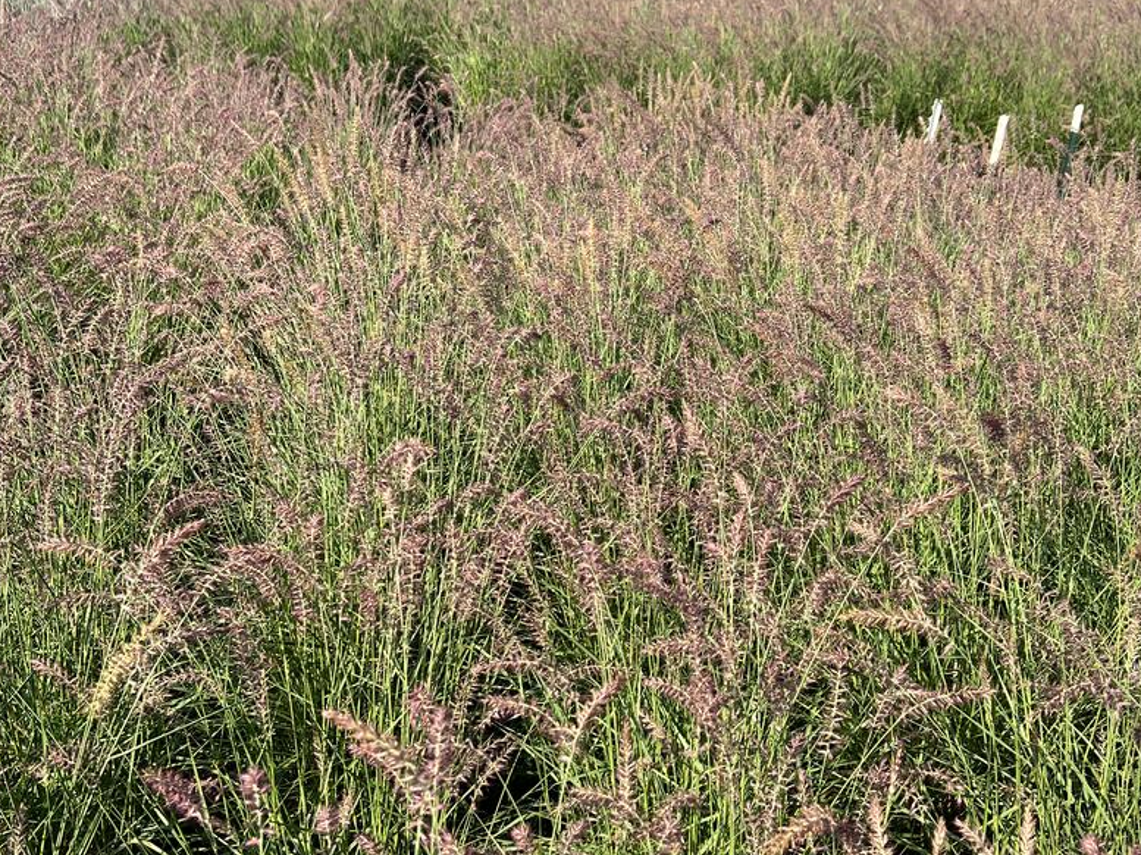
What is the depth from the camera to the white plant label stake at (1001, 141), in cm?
493.0
